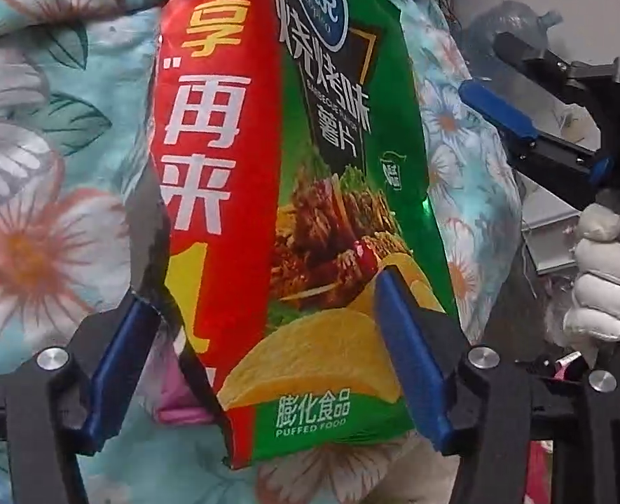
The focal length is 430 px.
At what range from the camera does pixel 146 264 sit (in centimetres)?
10.1

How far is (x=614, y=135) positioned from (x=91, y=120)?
278mm

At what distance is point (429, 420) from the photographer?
81mm

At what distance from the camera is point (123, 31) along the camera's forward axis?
0.136 m

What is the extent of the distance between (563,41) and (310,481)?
5.783 ft

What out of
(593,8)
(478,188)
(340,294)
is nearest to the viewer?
(340,294)

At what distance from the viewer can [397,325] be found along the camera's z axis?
0.106 metres

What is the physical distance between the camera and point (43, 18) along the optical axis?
11.0 centimetres

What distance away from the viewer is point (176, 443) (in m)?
0.127

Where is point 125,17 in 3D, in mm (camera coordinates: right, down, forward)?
(-72, -89, 137)

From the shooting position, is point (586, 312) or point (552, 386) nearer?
point (552, 386)

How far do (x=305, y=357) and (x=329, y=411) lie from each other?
23mm

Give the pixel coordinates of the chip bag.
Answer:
(302, 172)

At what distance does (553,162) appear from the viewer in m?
0.272

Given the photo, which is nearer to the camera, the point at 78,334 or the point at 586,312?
the point at 78,334

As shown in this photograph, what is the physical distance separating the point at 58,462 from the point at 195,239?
0.063 m

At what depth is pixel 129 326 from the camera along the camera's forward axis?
92mm

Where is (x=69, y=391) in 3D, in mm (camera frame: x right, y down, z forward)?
(-46, 30, 73)
